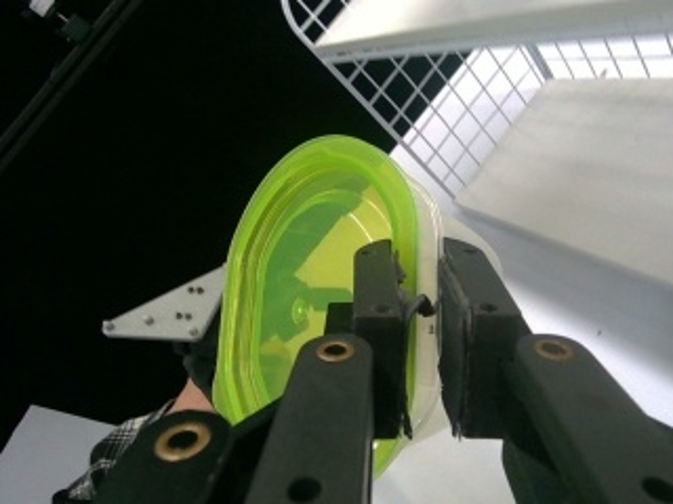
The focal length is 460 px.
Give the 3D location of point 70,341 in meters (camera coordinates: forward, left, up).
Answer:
(1.181, 0.651, -0.220)

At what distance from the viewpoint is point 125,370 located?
4.134 feet

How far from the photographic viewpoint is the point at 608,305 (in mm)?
277

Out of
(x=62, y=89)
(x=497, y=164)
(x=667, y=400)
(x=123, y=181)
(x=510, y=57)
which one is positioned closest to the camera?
(x=667, y=400)

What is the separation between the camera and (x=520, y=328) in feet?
0.26

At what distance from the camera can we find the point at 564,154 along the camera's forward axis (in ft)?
1.16

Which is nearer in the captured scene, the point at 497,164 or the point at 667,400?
the point at 667,400

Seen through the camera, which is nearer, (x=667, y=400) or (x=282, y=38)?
(x=667, y=400)

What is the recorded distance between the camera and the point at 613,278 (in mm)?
285

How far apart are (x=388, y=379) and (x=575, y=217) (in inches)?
11.31

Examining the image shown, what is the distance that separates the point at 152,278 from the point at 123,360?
0.24 m

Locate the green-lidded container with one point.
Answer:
(299, 274)

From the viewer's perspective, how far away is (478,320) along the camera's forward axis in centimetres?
7.7

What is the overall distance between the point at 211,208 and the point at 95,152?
27.7cm

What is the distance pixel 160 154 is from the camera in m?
1.10

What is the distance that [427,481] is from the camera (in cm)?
31.0

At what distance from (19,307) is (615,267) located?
1.24 metres

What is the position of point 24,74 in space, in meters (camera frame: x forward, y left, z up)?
(0.973, 0.625, 0.359)
